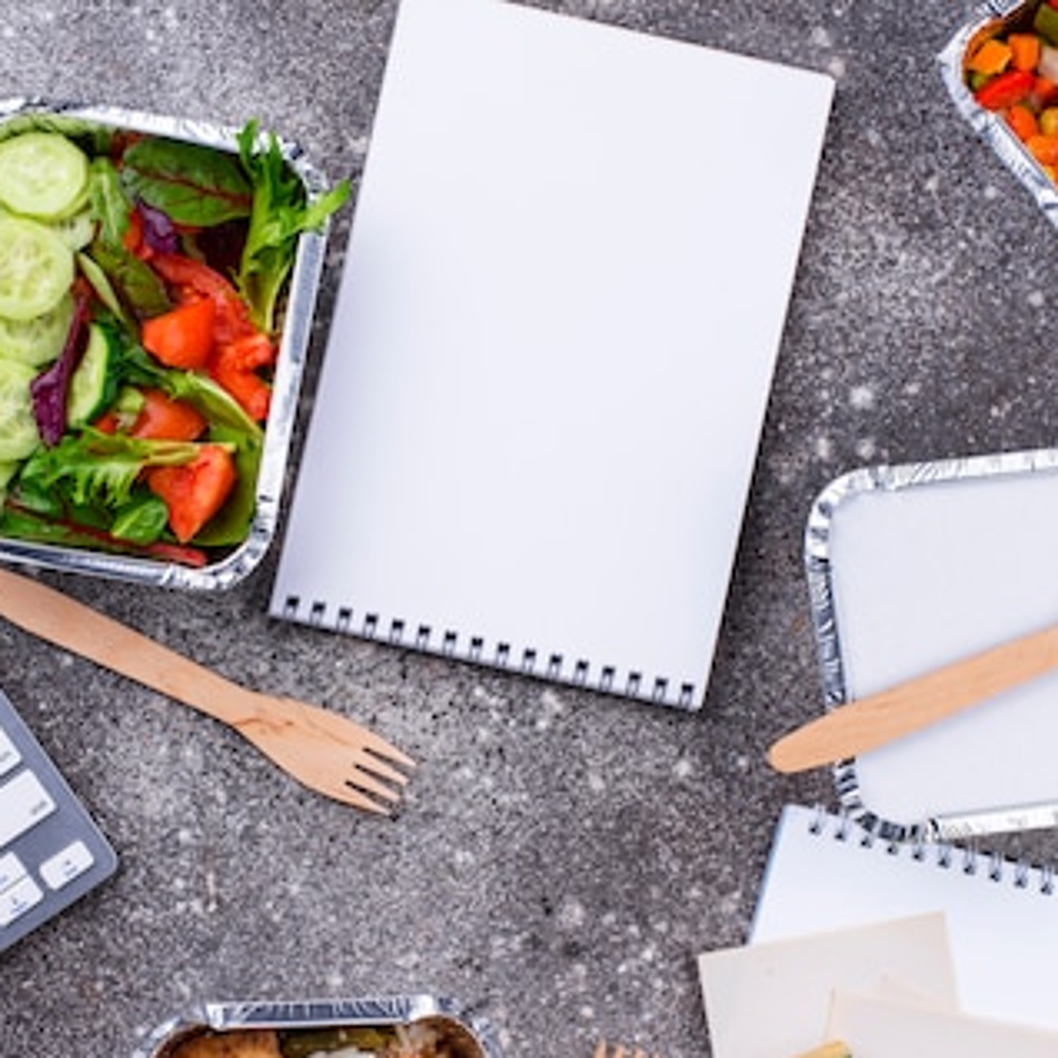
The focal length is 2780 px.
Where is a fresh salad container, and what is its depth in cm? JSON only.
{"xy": [118, 344], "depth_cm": 86.1}
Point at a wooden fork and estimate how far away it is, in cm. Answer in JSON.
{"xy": [1029, 657], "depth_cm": 84.6}
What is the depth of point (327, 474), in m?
0.923
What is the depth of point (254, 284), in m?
0.867
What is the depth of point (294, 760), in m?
0.929
